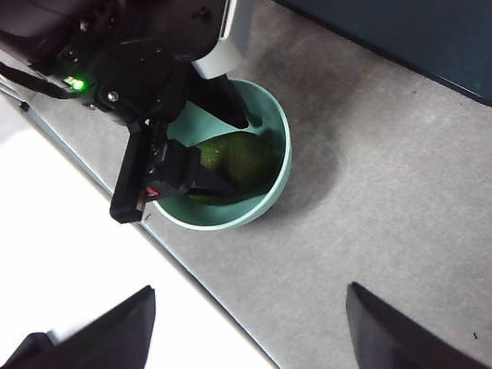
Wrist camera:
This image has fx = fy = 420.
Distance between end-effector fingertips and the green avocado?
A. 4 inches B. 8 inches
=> B. 8 inches
